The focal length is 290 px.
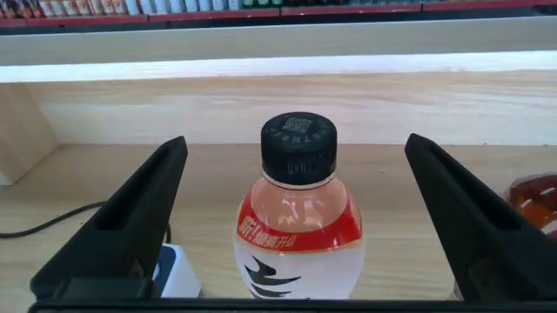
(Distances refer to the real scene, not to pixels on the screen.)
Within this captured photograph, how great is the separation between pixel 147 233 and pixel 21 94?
1.552 ft

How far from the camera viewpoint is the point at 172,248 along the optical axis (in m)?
0.238

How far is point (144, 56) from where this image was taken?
283 mm

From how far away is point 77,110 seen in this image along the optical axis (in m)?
0.429

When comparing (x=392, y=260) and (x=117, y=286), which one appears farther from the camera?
(x=392, y=260)

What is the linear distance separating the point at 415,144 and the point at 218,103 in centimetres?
32.9

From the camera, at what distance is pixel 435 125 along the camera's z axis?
16.04 inches

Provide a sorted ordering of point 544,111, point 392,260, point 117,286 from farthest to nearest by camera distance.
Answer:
point 544,111 → point 392,260 → point 117,286

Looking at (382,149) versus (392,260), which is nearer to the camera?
(392,260)

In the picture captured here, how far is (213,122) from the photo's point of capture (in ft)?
1.391

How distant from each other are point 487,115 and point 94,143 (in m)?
0.599

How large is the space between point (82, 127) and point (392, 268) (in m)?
0.480

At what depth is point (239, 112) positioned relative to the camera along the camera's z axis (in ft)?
1.354

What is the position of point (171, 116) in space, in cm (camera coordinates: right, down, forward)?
(-15.8, -6.1, 42.3)

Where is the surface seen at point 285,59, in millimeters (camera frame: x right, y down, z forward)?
(7, -89, 257)

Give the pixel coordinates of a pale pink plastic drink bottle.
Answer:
[298, 227]

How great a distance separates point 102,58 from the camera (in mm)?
285

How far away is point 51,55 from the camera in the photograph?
30.6 centimetres
